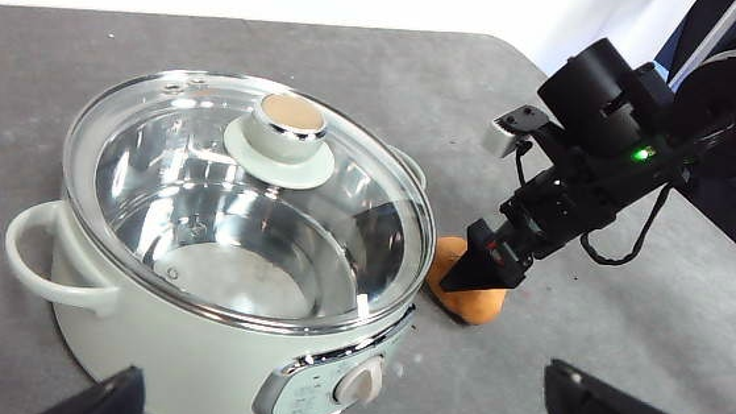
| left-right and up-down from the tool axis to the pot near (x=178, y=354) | Left by 9.1 centimetres, down by 9.0 centimetres |
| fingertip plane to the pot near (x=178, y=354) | 17.4 centimetres |
